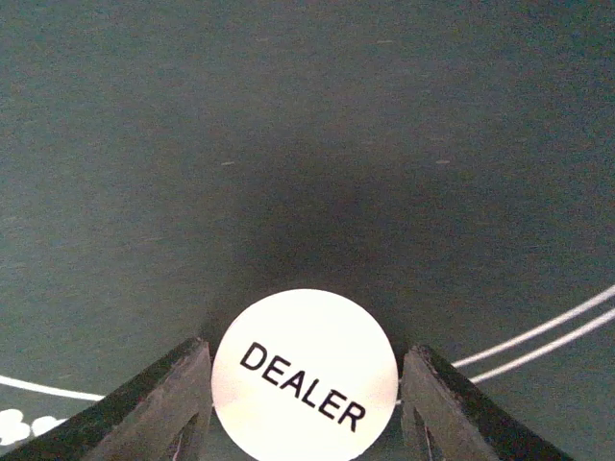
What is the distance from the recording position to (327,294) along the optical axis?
9.1 cm

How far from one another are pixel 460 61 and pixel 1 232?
0.396ft

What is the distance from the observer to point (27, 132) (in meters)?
0.09

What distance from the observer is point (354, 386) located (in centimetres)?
9.1

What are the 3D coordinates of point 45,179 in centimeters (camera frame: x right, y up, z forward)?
(-6.4, 1.2, 9.1)

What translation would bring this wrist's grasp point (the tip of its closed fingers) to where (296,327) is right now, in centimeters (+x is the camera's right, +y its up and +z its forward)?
(-0.4, 1.0, -0.5)

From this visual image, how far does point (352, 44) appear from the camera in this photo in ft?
0.29

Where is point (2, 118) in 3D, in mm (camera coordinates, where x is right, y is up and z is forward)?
(-74, 27, 90)

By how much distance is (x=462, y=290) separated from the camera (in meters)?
0.10

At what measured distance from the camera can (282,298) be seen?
3.58 inches

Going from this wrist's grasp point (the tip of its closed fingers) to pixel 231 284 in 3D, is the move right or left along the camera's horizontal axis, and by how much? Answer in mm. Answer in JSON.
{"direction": "left", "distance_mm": 20}

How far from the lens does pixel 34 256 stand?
0.09 metres

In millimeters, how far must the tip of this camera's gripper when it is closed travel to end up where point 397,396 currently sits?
24

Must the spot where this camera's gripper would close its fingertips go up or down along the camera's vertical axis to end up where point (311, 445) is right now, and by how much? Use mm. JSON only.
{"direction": "down", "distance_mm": 18}

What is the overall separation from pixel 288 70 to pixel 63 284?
7.7 cm

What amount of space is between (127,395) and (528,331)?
94 mm

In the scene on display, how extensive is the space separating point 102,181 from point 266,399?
6.6 centimetres

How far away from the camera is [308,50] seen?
0.295 feet

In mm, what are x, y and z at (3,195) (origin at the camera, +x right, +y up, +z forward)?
(-75, 8, 92)

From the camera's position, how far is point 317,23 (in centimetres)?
8.9

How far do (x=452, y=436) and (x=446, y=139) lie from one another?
0.07m

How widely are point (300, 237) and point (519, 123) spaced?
6.1 centimetres
